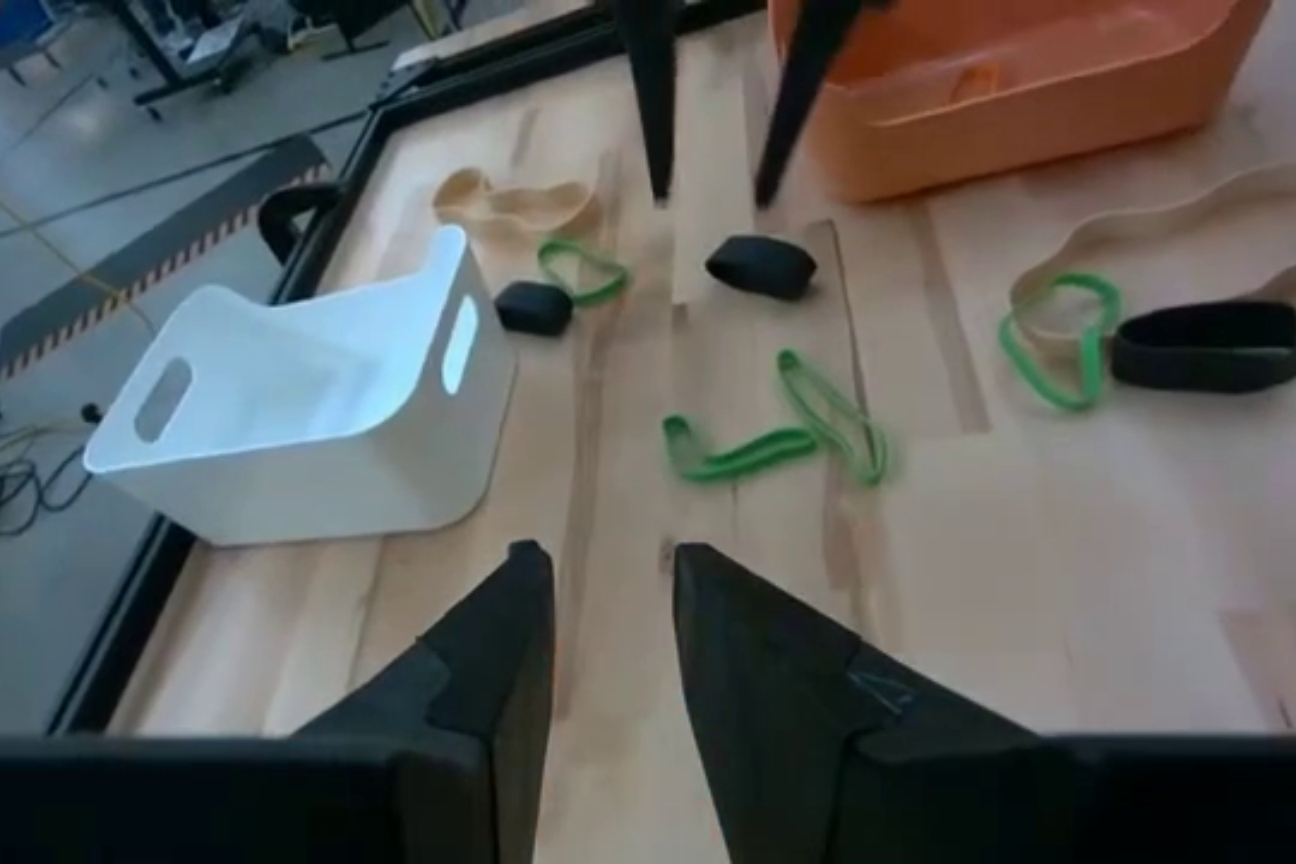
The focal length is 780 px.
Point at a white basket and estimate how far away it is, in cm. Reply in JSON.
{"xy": [258, 375], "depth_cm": 47.9}
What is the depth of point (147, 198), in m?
3.414
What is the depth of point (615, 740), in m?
0.278
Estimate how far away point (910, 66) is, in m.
0.456
